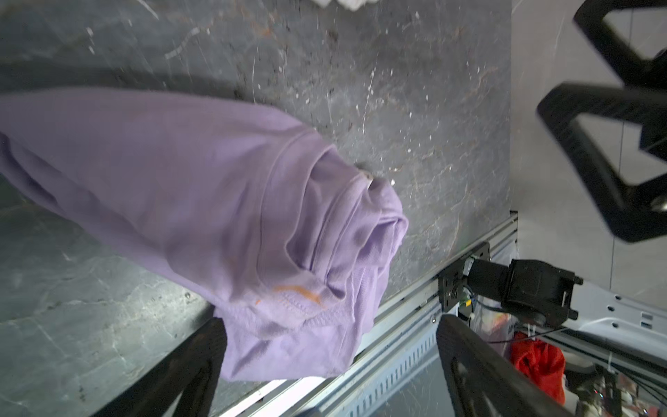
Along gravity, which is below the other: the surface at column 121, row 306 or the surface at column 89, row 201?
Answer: The surface at column 121, row 306
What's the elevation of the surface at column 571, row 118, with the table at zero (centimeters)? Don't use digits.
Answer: Eighteen centimetres
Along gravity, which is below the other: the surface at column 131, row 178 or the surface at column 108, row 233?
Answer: The surface at column 108, row 233
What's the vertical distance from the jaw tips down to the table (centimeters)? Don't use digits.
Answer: Thirteen centimetres
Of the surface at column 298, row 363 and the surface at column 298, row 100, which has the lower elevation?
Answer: The surface at column 298, row 100
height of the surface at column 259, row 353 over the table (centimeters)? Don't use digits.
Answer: Three centimetres
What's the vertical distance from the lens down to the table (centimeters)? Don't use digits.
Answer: Twenty-one centimetres
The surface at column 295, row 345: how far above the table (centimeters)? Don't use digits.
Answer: Four centimetres
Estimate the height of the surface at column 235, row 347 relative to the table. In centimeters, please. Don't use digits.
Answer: Three centimetres
